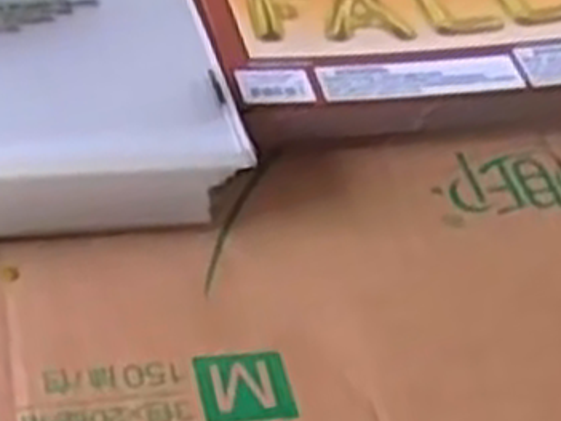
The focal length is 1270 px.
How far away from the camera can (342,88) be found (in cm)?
57.4

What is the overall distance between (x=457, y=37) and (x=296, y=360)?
206mm

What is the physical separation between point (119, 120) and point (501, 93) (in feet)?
0.576

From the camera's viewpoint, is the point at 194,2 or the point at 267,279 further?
the point at 194,2

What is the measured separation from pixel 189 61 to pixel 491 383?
19.8cm

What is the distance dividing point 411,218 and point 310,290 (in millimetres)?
66

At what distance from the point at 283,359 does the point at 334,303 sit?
3.8 centimetres

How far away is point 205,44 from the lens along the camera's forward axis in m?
0.581

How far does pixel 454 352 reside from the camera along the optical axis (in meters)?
0.487

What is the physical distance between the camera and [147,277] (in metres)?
0.504

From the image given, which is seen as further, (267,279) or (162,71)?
(162,71)

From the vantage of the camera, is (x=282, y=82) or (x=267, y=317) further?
(x=282, y=82)

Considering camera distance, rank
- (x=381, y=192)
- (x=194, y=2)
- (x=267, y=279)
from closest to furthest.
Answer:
(x=267, y=279) < (x=381, y=192) < (x=194, y=2)

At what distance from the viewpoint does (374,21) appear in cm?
61.7

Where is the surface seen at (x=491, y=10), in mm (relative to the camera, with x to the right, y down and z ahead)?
(100, -95, 631)

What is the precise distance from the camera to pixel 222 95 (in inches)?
21.73

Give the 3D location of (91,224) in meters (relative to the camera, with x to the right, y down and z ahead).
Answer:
(-0.077, 0.006, 0.518)

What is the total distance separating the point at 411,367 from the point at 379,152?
131 millimetres

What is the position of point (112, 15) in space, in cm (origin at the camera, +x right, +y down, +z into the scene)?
(-7.9, -9.1, 59.9)

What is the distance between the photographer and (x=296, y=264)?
0.515 metres

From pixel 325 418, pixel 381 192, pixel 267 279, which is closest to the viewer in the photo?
pixel 325 418

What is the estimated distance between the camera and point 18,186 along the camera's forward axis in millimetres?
502

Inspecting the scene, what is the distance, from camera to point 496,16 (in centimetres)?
62.8
